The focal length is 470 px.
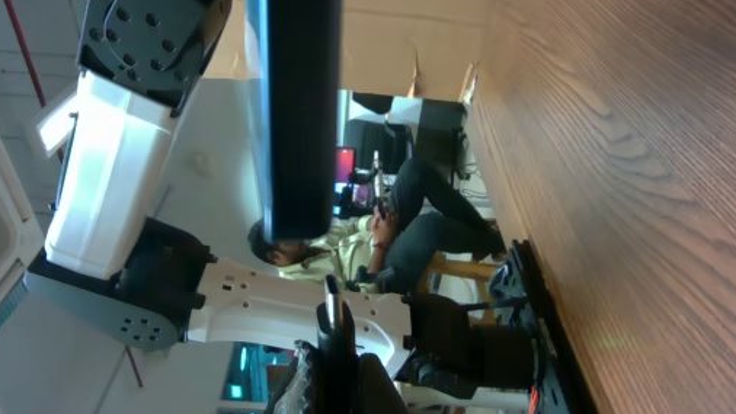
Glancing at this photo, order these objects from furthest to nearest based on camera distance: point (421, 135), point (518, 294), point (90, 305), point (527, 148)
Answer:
point (421, 135) → point (527, 148) → point (518, 294) → point (90, 305)

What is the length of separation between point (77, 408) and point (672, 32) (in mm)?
4730

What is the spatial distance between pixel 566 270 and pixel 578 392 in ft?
0.374

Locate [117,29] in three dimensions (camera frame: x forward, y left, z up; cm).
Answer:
(22.8, 12.5, 8.8)

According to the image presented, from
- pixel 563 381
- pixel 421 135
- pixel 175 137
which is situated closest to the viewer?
pixel 175 137

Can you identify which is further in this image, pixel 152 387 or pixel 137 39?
pixel 152 387

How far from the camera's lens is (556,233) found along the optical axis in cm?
50.6

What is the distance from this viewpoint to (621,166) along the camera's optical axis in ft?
1.303

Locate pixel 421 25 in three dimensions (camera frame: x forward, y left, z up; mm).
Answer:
(829, -93, 320)

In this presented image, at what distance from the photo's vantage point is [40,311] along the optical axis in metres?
3.394

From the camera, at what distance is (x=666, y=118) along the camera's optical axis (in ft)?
1.140

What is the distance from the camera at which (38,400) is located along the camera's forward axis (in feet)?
11.141

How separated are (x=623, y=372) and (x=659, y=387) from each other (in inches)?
1.64

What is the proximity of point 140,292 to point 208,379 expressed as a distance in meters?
5.056

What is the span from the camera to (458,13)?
0.816 meters

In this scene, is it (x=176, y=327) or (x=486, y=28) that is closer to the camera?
(x=176, y=327)

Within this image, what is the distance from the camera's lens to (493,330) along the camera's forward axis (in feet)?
1.561

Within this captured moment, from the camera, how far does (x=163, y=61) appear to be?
0.235m

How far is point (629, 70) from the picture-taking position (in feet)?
1.308

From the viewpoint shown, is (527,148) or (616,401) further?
(527,148)

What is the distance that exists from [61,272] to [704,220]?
1.482ft

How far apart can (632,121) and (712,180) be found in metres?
0.102

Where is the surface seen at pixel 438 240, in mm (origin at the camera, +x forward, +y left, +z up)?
(1795, -264, -125)
